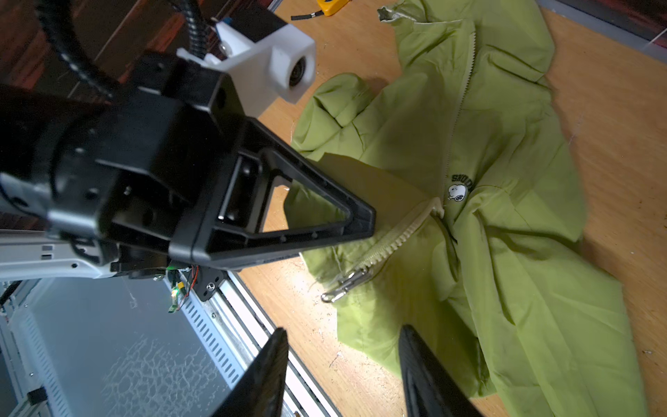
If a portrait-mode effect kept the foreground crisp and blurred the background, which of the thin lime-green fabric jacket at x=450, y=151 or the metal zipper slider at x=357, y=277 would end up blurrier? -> The thin lime-green fabric jacket
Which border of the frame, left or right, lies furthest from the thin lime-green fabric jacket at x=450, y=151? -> Left
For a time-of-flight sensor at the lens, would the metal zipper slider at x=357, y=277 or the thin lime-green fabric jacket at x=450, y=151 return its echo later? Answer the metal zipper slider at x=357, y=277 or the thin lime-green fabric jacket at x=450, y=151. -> The thin lime-green fabric jacket
